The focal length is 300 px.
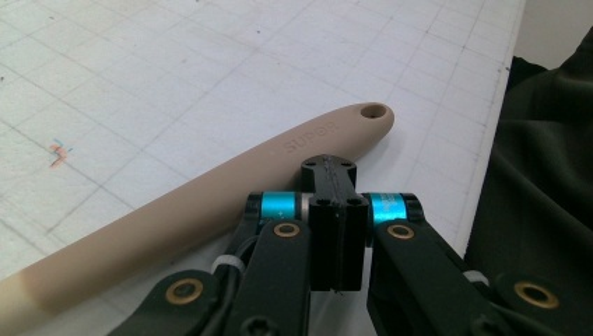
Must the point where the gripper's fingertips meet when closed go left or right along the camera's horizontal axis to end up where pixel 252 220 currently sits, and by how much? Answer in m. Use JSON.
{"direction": "left", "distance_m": 0.021}

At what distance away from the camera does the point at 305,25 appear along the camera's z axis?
0.178m

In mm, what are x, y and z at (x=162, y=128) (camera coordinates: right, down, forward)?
(-56, -17, 126)

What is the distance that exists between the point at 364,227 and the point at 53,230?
10.0 centimetres

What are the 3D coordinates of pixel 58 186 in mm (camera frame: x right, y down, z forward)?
(-85, 7, 107)

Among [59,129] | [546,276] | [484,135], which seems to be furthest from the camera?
[546,276]

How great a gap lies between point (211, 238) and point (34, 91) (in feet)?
0.368

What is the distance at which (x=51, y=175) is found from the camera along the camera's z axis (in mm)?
109

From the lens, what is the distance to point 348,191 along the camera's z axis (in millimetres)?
78

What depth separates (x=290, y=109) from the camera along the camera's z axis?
139 millimetres

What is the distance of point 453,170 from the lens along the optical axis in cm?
13.0

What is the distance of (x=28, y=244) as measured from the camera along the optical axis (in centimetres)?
9.6

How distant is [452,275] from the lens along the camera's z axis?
5.5 centimetres

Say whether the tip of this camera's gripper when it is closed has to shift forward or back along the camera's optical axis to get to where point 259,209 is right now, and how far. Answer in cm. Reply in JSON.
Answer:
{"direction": "back", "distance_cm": 3.7}

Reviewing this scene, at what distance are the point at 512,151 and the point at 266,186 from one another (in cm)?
20.0

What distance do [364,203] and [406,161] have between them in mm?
66

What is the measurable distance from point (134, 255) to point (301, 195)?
0.150 ft

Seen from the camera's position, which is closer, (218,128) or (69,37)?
(218,128)

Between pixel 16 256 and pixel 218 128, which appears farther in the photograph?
pixel 218 128

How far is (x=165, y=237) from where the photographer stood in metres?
0.080

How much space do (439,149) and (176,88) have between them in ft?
0.401

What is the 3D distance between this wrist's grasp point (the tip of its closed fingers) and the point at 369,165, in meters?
0.026

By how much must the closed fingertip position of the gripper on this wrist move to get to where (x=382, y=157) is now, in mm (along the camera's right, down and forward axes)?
(27, -12, 16)

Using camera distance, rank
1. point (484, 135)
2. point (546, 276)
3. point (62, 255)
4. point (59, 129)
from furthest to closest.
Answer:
point (546, 276) → point (484, 135) → point (59, 129) → point (62, 255)

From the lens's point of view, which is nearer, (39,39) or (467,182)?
(467,182)

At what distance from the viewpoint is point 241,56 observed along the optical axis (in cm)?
15.6

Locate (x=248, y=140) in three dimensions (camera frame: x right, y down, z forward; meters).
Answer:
(-0.020, -0.011, 0.127)
